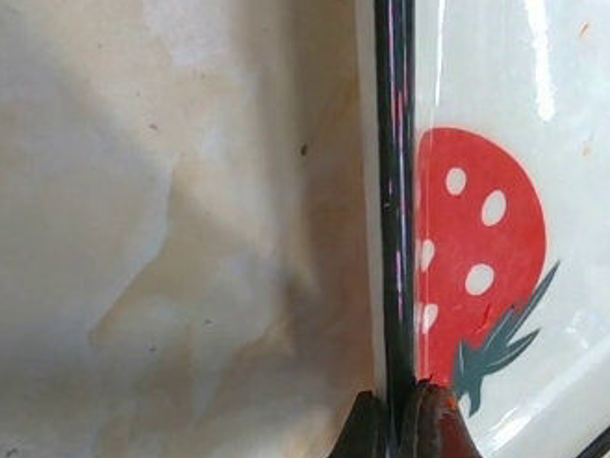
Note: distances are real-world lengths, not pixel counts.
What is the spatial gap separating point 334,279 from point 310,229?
13 millimetres

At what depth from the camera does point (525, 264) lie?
174 millimetres

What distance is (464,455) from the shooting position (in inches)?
4.24

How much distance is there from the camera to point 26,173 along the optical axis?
0.321ft

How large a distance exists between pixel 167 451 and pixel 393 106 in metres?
0.066

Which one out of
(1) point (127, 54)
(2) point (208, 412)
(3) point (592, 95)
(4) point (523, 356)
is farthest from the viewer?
(4) point (523, 356)

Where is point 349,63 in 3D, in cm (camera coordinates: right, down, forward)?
(0.7, -2.4, 12.1)

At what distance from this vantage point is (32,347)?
0.108 meters

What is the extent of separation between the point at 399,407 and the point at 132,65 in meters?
0.070

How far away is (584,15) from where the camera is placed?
0.149 meters

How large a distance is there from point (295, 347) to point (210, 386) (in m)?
0.017

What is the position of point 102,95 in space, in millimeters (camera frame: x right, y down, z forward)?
(-23, -15, 99)

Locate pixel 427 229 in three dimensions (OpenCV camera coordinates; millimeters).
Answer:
(23, 0, 145)

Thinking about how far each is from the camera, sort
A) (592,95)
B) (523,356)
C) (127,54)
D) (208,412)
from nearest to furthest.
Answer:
(127,54)
(208,412)
(592,95)
(523,356)

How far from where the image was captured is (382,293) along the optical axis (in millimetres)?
128

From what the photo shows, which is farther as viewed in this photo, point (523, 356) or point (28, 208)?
point (523, 356)

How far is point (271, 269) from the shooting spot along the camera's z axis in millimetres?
129

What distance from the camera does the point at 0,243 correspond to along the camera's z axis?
0.326 ft

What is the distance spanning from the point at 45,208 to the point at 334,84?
4.5 centimetres

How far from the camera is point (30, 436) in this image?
11.4cm

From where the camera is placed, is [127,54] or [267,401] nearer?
[127,54]

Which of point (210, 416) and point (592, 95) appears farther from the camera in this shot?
point (592, 95)

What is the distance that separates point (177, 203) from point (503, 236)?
7.7cm
